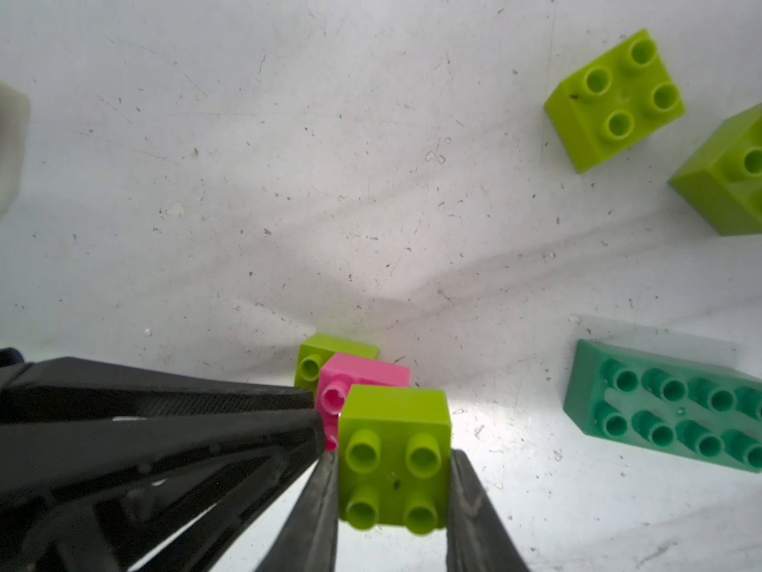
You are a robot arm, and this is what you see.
Question: From this vantage point, how far off is the pink lego brick seen at (348, 370)?
(a) 24.1cm
(b) 11.7cm
(c) 2.7cm
(d) 5.6cm
Answer: (b)

Question: Are my finger tips less than 0.7cm off from the lime brick seen at (396, 423)?
(a) Yes
(b) No
Answer: (b)

Question: Find the left/right offset of the pink lego brick seen at (348, 370) relative to the tips of the gripper. Use cm.
Answer: Left 1.9cm

